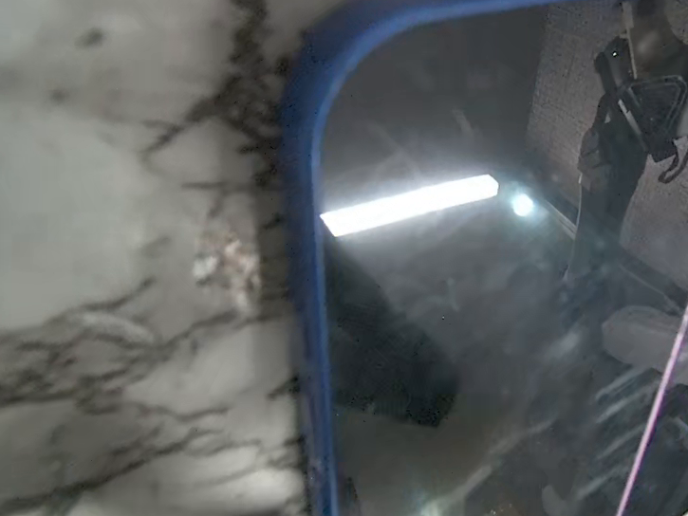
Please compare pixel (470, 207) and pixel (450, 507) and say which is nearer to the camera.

Pixel (470, 207)

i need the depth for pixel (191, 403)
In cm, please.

7.9 cm

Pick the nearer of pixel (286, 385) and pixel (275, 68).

Pixel (275, 68)

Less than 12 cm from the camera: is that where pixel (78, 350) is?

Yes

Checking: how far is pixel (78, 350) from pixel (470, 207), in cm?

4.3 cm

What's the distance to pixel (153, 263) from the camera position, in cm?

6.8 cm

